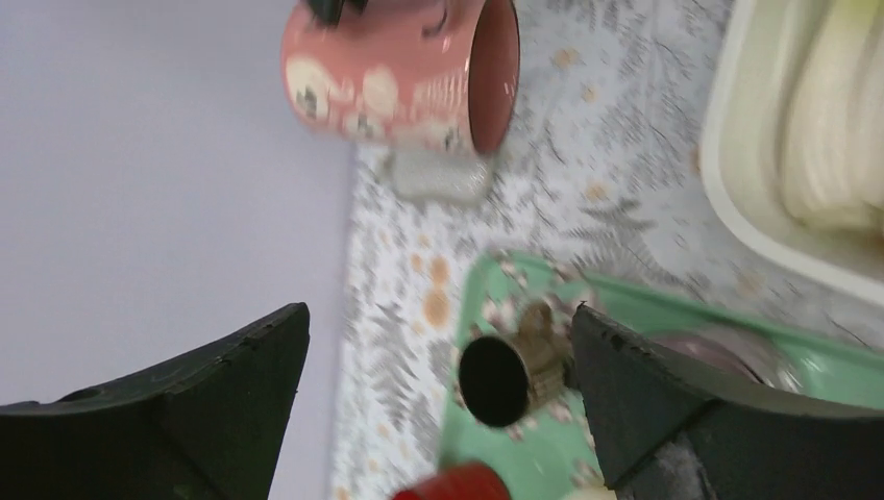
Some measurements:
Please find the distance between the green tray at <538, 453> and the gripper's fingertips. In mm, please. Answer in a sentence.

From the fingertips, the distance to the green tray at <538, 453> comes to 297 mm.

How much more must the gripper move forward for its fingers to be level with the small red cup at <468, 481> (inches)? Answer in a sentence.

The along-axis distance from the fingertips to the small red cup at <468, 481> works out to 0.8 in.

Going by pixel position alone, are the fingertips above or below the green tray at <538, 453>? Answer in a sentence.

The fingertips appear above the green tray at <538, 453> in the image.

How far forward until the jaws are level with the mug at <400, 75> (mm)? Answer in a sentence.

Only counting the approach direction, the mug at <400, 75> is forward of the fingertip plane by 127 mm.

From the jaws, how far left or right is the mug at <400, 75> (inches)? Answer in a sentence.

Seen from the wrist camera, the mug at <400, 75> is offset from the fingertips by 0.8 in to the left.

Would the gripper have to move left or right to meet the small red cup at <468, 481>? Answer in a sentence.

Relative to my fingers, the small red cup at <468, 481> is on my right.

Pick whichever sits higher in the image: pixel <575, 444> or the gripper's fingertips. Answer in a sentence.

The gripper's fingertips are higher in the image.

